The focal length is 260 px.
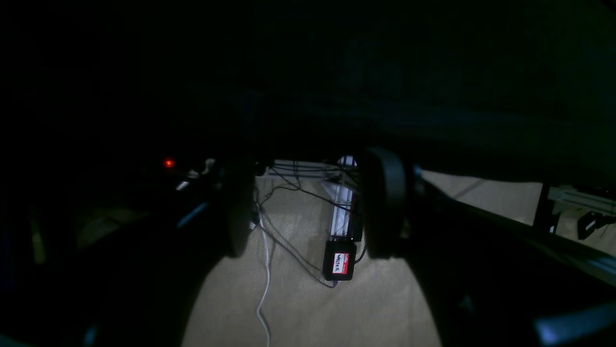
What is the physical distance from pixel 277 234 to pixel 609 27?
2.719ft

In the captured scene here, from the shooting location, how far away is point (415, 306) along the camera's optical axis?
1.035 metres

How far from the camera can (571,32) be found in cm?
12.7

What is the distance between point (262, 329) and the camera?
917mm

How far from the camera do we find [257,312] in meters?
0.901

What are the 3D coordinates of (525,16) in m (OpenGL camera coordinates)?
(0.101, 0.076, -0.122)

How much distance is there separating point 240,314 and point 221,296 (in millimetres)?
97

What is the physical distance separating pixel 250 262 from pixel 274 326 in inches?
10.30

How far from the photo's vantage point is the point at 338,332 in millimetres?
982

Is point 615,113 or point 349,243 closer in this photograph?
point 615,113

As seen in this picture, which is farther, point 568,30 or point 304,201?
point 304,201

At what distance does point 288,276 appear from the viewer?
901 mm

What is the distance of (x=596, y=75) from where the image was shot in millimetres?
132

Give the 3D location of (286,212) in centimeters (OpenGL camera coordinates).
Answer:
(-8.7, -11.7, -85.9)

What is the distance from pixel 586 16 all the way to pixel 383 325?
1.117m

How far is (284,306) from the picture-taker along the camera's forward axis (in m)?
0.919

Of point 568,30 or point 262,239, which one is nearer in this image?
point 568,30

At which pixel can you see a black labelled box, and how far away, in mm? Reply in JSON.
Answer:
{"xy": [339, 260], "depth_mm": 840}
